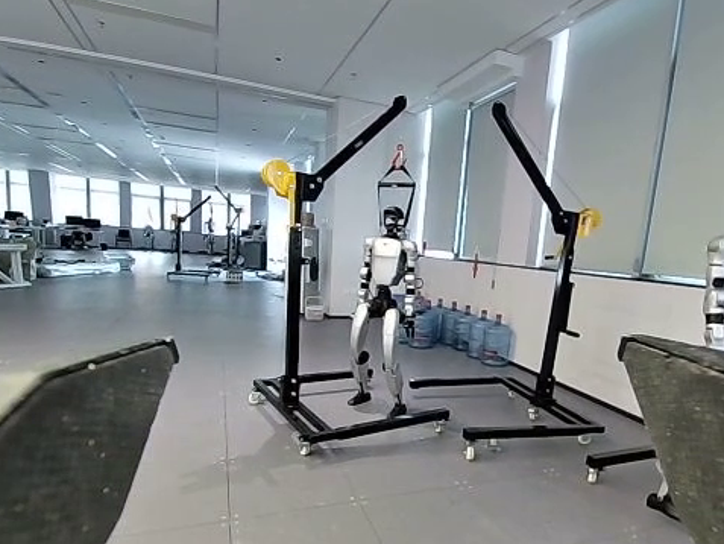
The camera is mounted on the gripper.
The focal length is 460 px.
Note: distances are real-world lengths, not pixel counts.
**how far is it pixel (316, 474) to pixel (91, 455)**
2.16 meters

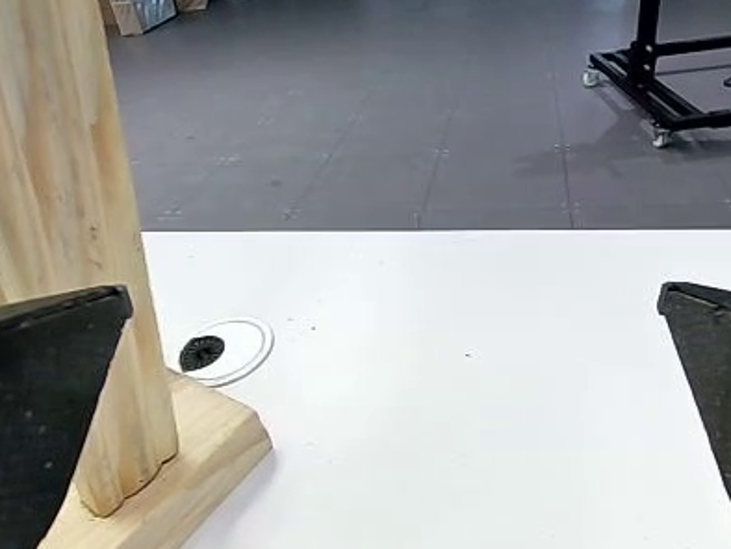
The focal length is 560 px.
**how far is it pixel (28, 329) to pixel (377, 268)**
0.31 meters

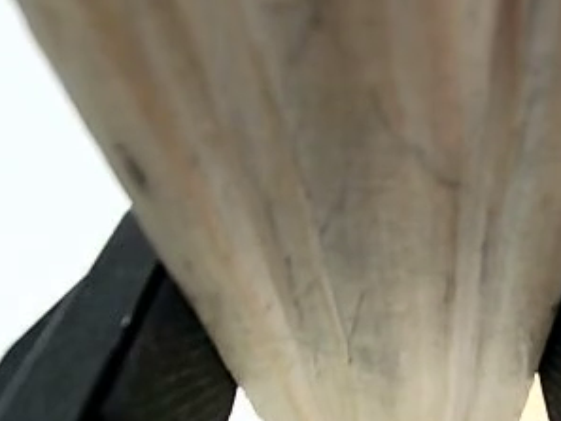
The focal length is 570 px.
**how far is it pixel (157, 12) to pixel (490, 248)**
0.04 meters

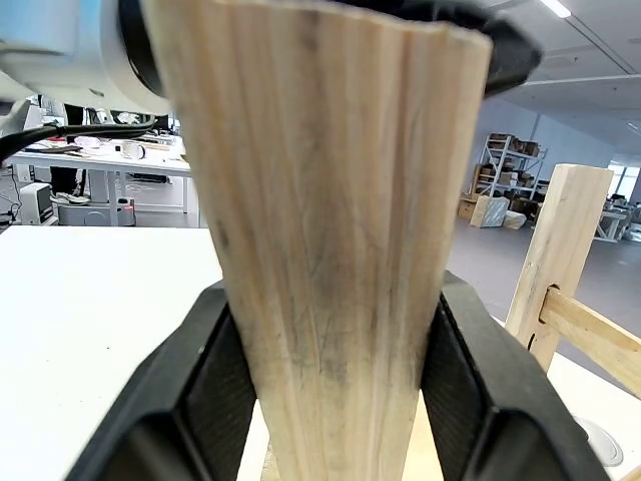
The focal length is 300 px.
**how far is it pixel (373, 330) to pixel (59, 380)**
0.32 meters

